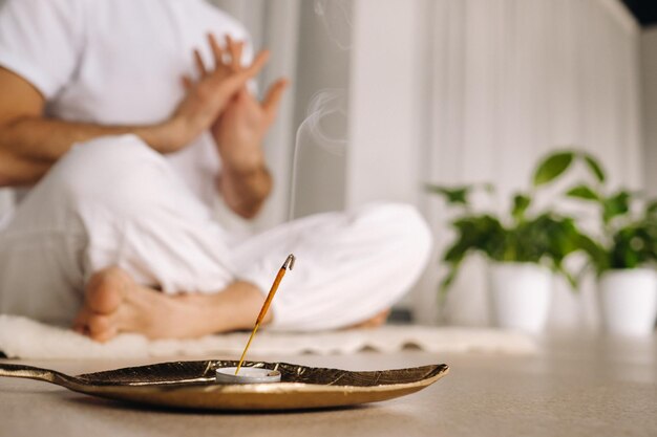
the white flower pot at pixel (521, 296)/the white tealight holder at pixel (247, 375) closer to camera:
the white tealight holder
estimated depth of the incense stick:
2 feet
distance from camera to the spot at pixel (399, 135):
6 feet
